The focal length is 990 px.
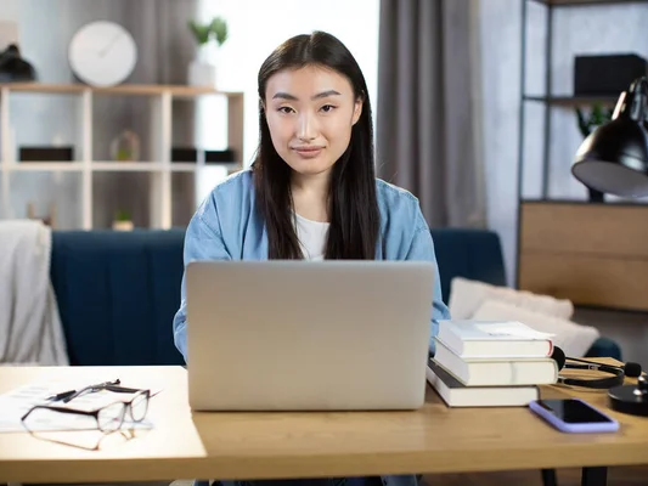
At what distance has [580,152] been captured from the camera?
5.59 feet

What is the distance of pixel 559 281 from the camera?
3858 mm

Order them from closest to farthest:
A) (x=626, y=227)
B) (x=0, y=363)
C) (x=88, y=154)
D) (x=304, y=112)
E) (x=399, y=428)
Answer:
(x=399, y=428) < (x=304, y=112) < (x=0, y=363) < (x=626, y=227) < (x=88, y=154)

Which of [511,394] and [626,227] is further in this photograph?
[626,227]

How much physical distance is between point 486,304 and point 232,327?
6.31 feet

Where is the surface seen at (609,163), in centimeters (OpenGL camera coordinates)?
(47, 13, -164)

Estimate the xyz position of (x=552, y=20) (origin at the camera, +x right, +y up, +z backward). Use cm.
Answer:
(99, 96, -427)

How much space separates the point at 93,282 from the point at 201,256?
1202 mm

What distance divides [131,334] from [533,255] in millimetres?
1724

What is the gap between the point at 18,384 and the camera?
1.58 m

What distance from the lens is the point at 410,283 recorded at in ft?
4.39

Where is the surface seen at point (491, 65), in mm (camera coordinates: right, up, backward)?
(750, 796, -4416)

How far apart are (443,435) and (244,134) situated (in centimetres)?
349

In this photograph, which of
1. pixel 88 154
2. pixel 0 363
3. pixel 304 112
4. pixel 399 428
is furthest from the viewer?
pixel 88 154

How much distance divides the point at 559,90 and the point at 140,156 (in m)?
2.06

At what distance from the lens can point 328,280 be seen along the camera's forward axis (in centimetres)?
133

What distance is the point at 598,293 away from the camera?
12.4 ft

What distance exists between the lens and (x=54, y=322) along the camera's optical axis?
291cm

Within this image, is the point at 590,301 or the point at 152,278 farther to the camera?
the point at 590,301

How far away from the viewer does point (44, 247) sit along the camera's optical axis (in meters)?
2.94

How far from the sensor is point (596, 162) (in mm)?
1654

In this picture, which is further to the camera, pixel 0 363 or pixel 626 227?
pixel 626 227

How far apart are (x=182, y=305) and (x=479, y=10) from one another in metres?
3.08
